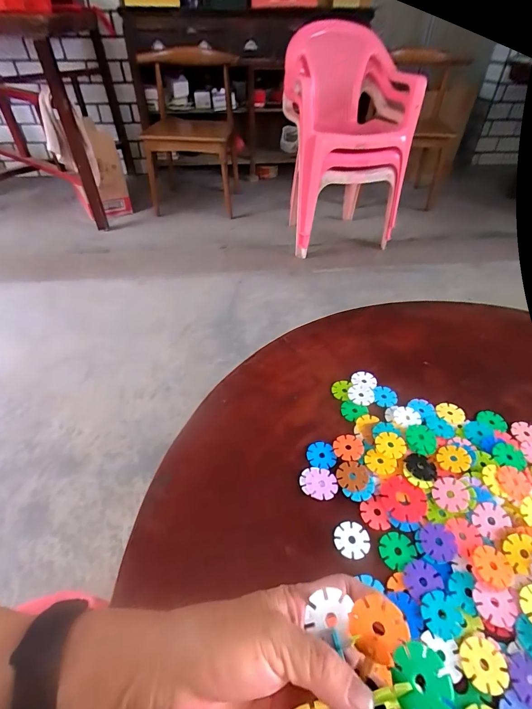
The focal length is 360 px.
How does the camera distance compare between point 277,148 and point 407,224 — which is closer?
point 407,224

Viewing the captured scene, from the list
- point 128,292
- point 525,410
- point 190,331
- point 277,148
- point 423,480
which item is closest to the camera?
point 423,480

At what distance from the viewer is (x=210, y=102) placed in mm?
1964

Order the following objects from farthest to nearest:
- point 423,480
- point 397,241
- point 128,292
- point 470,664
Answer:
1. point 397,241
2. point 128,292
3. point 423,480
4. point 470,664

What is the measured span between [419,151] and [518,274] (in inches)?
42.08

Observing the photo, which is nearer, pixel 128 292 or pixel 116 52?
pixel 128 292

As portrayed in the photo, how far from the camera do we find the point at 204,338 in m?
1.27

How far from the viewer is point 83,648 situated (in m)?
0.20

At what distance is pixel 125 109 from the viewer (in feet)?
6.77

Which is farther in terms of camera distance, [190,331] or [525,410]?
[190,331]

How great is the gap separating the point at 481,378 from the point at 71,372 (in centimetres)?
121.1

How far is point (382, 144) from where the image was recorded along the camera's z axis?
4.267ft

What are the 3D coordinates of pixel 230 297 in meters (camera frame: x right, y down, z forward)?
(-0.149, -0.241, 1.510)

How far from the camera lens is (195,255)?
170.3 cm

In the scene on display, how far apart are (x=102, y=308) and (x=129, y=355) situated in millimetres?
273

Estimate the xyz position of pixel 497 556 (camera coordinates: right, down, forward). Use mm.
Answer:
(200, 175, 308)

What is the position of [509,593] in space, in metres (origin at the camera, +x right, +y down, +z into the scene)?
(0.198, 0.195, 0.290)

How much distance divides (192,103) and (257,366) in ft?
6.98

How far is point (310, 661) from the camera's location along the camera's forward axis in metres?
0.18

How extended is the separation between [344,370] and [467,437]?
0.16 metres

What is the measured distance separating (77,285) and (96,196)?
587 mm

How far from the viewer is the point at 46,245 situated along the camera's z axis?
66.60 inches

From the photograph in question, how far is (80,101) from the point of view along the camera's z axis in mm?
1970
